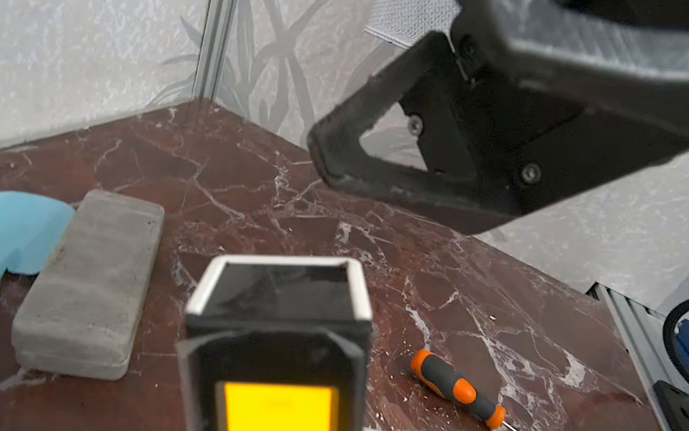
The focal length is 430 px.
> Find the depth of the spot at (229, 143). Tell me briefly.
Along the camera's viewing axis, the spot at (229, 143) is 24.8 in out.
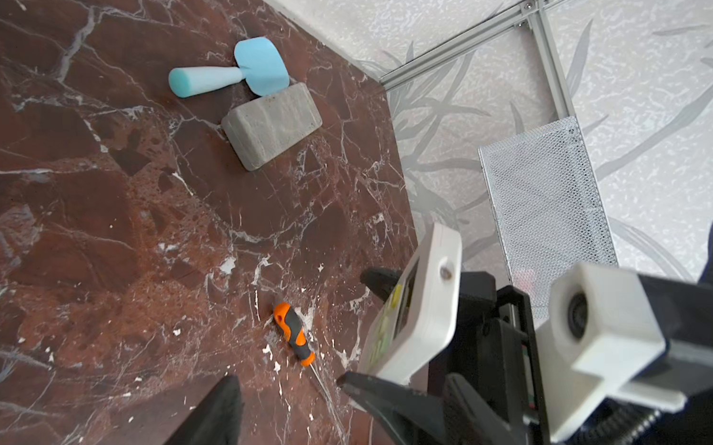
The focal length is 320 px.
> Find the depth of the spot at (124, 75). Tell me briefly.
Along the camera's viewing axis, the spot at (124, 75) is 11.2 in out.
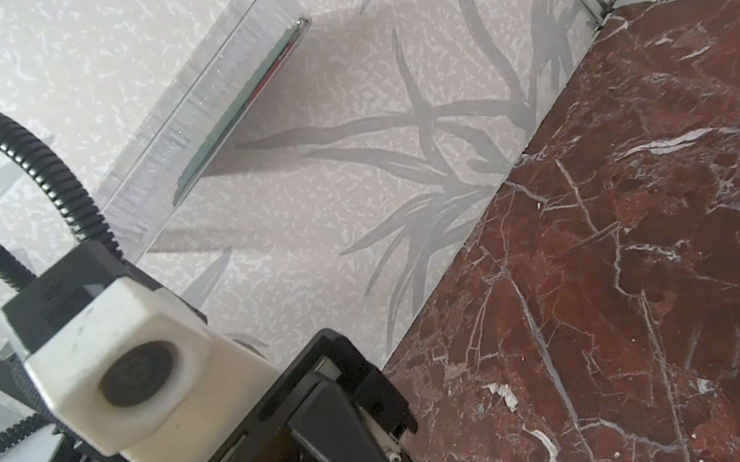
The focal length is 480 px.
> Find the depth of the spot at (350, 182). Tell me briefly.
Along the camera's viewing axis, the spot at (350, 182) is 27.4 in out.
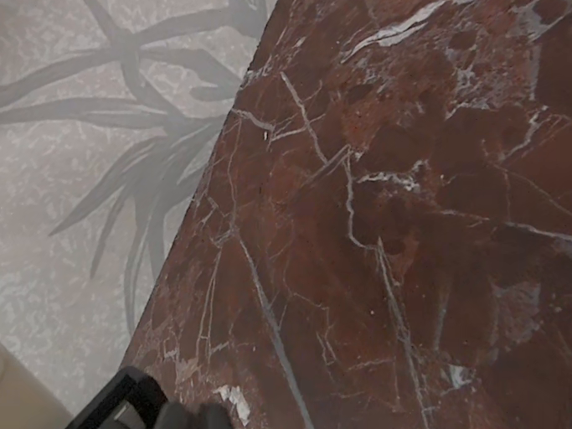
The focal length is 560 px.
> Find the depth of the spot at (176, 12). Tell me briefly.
Along the camera's viewing axis, the spot at (176, 12) is 25.1 in out.
